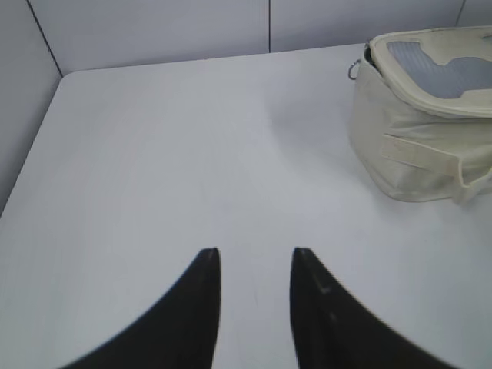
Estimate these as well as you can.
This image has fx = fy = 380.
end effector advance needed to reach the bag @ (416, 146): 11.0 inches
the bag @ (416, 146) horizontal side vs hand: Right
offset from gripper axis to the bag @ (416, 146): 6.8 inches right; 1.6 inches down
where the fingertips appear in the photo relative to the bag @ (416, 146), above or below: Below
